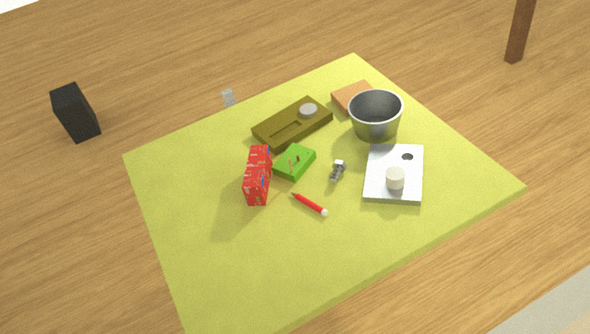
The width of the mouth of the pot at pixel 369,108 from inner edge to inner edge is 0.130 metres.
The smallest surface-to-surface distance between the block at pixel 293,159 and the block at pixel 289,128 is 0.015 metres.
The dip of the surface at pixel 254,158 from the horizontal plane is 0 deg.
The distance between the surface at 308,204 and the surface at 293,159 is 0.138 metres.
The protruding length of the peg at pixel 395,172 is 0.032 metres.
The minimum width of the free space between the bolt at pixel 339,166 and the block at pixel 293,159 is 0.056 metres.
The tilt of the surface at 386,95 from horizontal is 82 deg.
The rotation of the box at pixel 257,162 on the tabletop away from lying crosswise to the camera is 85 deg.
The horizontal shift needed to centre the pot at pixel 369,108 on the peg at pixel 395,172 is 0.206 metres.
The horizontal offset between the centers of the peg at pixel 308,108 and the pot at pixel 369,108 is 0.186 metres.
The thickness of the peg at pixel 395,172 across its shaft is 0.045 metres.
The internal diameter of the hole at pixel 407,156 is 0.031 metres.
